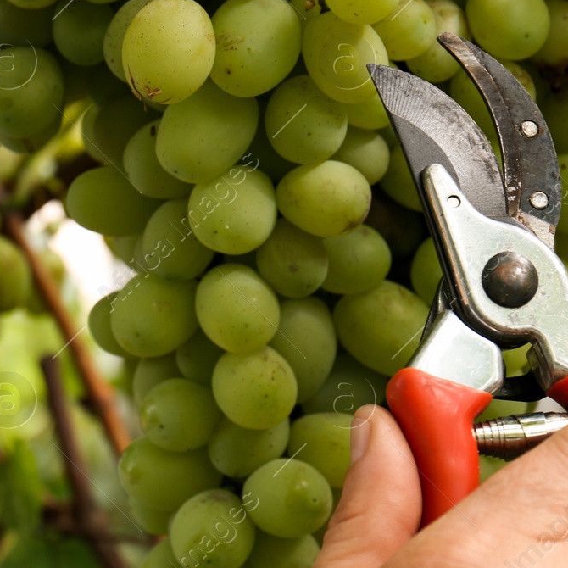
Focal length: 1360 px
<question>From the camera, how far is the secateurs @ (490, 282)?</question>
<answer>0.311 m</answer>
